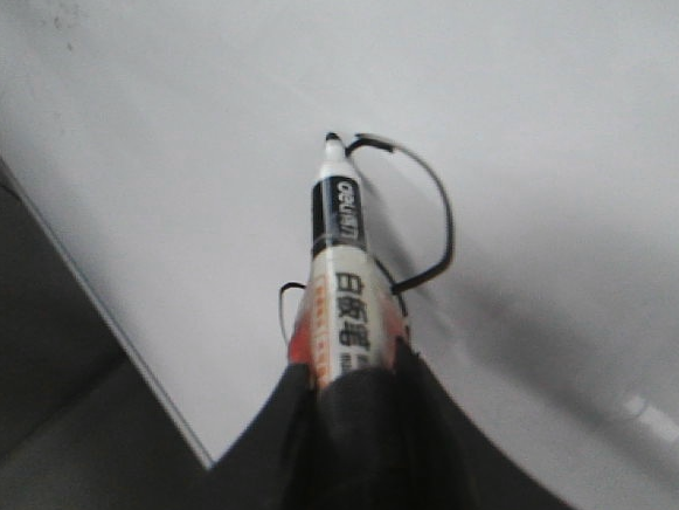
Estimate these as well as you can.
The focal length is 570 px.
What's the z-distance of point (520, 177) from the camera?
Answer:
143 millimetres
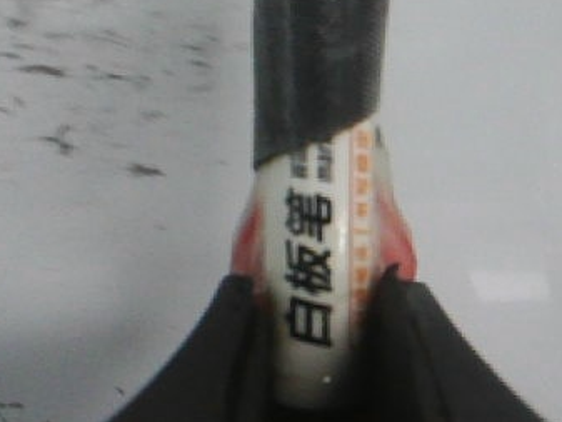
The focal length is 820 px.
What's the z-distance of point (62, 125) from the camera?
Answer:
187 millimetres
